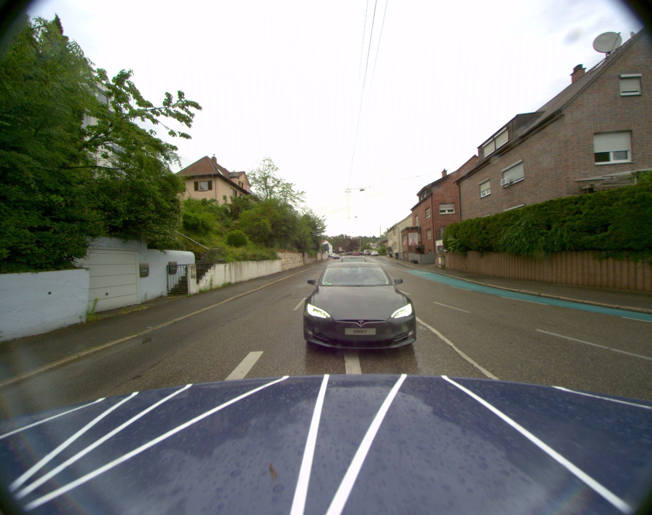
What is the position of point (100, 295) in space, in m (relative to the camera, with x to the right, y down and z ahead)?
(-7.71, 1.21, 7.78)

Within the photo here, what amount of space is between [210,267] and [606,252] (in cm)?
1782

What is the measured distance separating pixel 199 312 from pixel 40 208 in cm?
460

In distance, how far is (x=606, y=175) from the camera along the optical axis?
38.2ft

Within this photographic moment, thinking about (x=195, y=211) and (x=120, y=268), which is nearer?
(x=120, y=268)

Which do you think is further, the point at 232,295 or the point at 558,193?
the point at 558,193

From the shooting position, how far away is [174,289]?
36.7 feet

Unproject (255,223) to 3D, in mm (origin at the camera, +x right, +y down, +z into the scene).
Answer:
(-6611, -3340, 21079)

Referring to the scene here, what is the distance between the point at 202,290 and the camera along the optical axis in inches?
454

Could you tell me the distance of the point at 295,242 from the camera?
35.0 metres

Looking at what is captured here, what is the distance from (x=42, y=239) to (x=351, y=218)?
39.6 meters

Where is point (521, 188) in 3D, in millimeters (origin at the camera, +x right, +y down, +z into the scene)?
(12607, -4636, 14881)

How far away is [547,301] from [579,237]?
3676 mm

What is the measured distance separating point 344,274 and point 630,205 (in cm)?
1131

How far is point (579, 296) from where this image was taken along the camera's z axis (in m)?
8.85

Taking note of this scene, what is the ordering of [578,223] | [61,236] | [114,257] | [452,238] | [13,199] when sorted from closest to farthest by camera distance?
[13,199]
[61,236]
[114,257]
[578,223]
[452,238]

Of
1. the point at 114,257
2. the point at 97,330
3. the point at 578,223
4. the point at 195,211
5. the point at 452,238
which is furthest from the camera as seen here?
the point at 452,238

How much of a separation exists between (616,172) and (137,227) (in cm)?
2262

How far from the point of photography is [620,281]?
904cm

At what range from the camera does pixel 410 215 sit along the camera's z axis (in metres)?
43.5

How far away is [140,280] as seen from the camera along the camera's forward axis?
30.7 ft

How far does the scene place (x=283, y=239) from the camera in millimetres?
30435
